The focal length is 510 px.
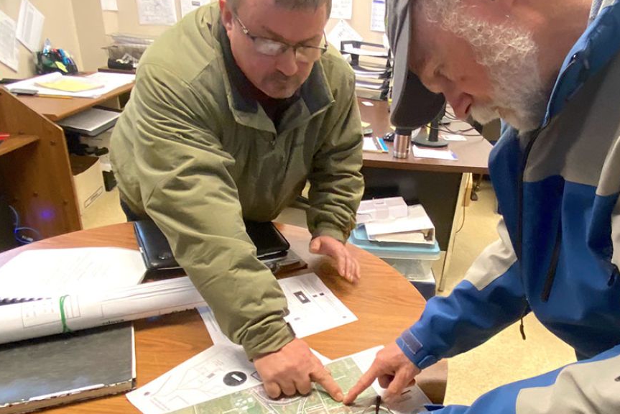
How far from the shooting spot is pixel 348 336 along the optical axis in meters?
0.94

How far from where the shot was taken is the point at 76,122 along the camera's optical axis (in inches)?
102

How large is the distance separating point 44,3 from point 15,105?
4.47 ft

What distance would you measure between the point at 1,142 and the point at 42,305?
163 centimetres

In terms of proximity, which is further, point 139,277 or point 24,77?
point 24,77

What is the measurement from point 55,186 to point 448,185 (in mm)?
1817

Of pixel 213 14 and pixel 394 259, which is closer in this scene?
pixel 213 14

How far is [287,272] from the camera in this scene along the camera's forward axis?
1158mm

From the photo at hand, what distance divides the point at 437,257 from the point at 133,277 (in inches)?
52.6

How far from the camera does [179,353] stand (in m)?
0.87

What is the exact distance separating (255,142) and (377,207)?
41.9 inches

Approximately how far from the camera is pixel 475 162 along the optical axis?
2.09m

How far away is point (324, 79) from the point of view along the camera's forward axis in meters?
1.20

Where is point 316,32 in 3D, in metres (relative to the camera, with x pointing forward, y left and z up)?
(1.03, -0.01, 0.34)

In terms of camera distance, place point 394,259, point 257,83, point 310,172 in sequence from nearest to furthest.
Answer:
point 257,83 < point 310,172 < point 394,259

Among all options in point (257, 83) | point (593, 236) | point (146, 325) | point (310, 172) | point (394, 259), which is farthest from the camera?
point (394, 259)

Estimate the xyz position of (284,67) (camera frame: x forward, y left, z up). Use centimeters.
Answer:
(106, 5, 28)

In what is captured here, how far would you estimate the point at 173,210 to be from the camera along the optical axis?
0.93m

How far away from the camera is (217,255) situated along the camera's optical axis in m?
0.89

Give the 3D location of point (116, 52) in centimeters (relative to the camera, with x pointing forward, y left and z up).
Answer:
(339, 128, 101)

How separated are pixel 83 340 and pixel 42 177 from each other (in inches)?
70.5

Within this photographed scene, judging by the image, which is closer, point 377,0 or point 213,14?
point 213,14

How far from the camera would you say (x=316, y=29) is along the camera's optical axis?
1031 mm
